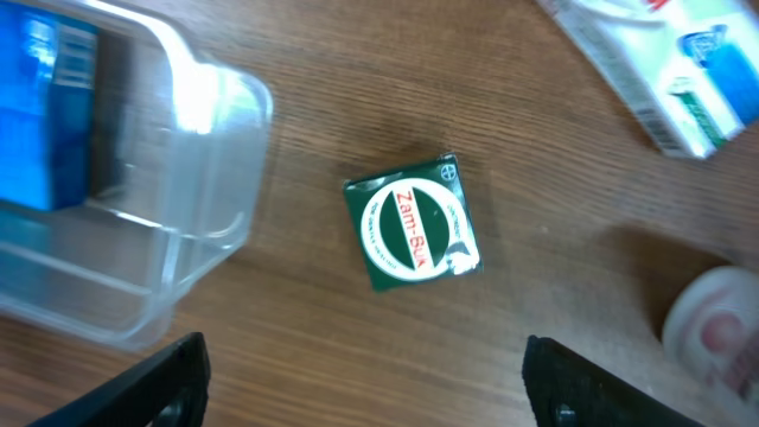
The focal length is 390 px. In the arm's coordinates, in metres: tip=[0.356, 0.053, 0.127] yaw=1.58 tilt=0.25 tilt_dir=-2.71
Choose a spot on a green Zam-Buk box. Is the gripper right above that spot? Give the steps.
Green Zam-Buk box: pixel (407, 202)
Going straight down, the gripper lands at: (398, 236)
Gap right in the picture ≈ 0.004 m
Gap up in the picture ≈ 0.019 m
Picture right, in the arm's axes = (cos(yaw), sin(yaw)) = (cos(1.58), sin(1.58)) = (-0.009, 1.000)
Picture up, in the arm's axes = (-sin(yaw), cos(yaw)) = (-1.000, -0.009)
Move = gap right × picture right + gap up × picture up = 0.004 × (-0.009, 1.000) + 0.019 × (-1.000, -0.009) = (-0.019, 0.004) m
Target = tip + move = (0.356, 0.053) + (-0.019, 0.004) = (0.337, 0.057) m
Length of the move = √((-0.019)² + 0.004²) = 0.019 m
Lined up (within 0.02 m)? 0.019 < 0.02, so yes
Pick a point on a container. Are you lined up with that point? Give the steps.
Container: pixel (103, 260)
Going straight down, the gripper lands at: (398, 236)
Gap right in the picture ≈ -0.203 m
Gap up in the picture ≈ -0.032 m
Picture right, in the arm's axes = (cos(yaw), sin(yaw)) = (cos(1.58), sin(1.58)) = (-0.009, 1.000)
Picture up, in the arm's axes = (-sin(yaw), cos(yaw)) = (-1.000, -0.009)
Move = gap right × picture right + gap up × picture up = -0.203 × (-0.009, 1.000) + (-0.032) × (-1.000, -0.009) = (0.034, -0.203) m
Target = tip + move = (0.356, 0.053) + (0.034, -0.203) = (0.390, -0.150) m
Length of the move = √(0.034² + (-0.203)²) = 0.206 m
Lined up (within 0.02 m)? 0.206 ≥ 0.02, so no
